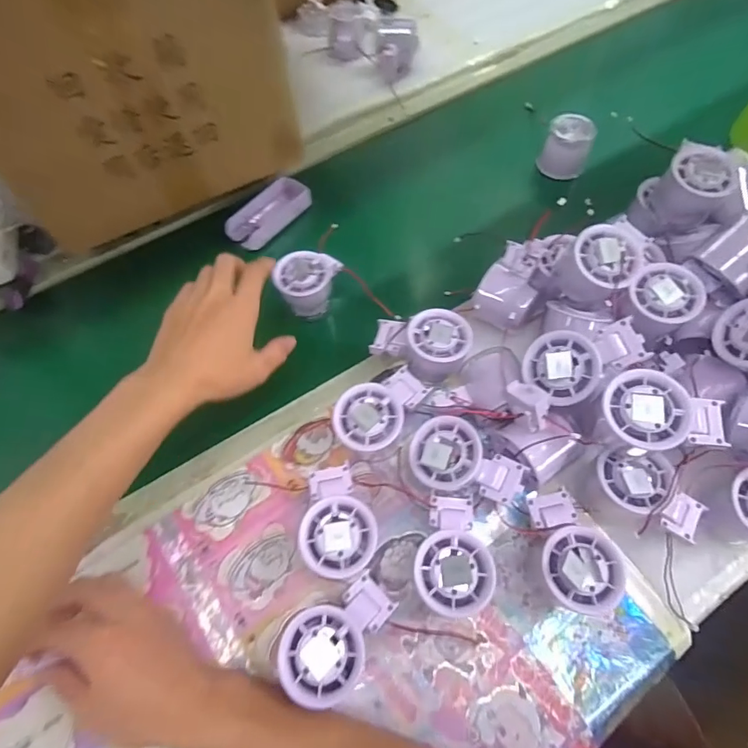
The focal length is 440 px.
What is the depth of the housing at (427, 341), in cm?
42.7
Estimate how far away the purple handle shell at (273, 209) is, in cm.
56.2
